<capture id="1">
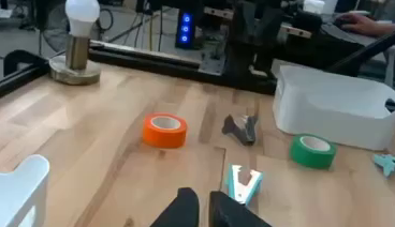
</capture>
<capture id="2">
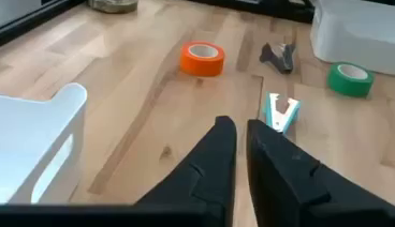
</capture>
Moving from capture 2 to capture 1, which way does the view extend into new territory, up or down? up
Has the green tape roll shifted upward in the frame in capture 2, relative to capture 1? yes
